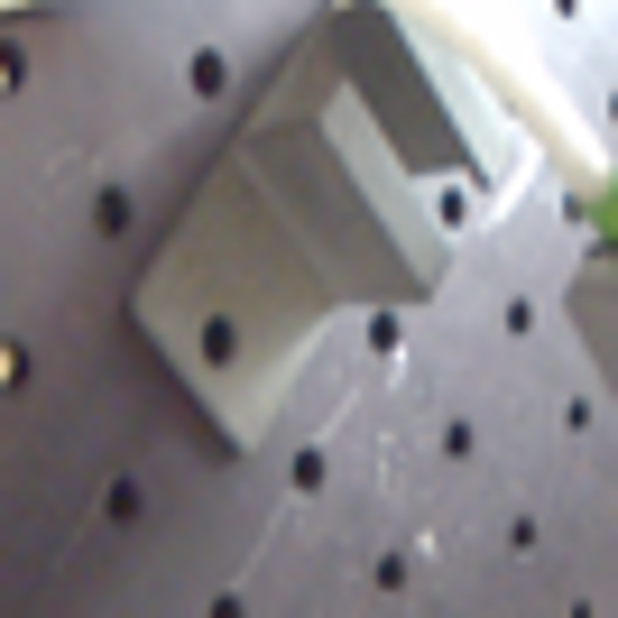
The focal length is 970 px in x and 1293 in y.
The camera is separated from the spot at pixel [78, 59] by 15.1 centimeters.
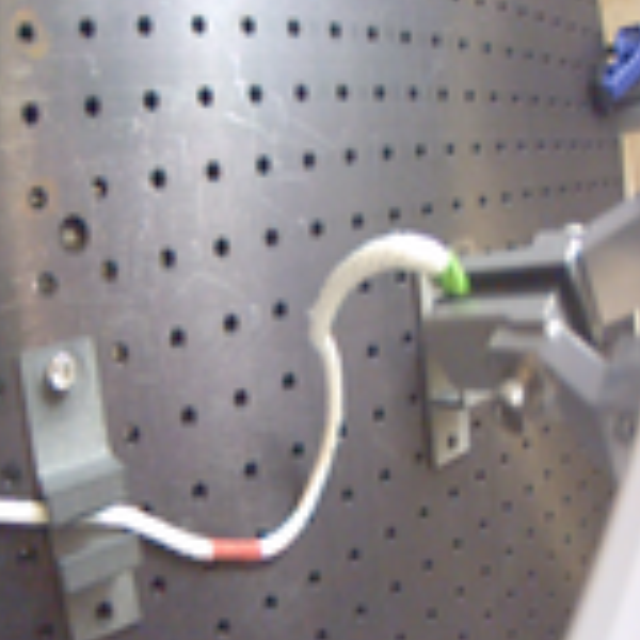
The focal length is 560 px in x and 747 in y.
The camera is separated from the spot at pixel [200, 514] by 22.7 centimeters.
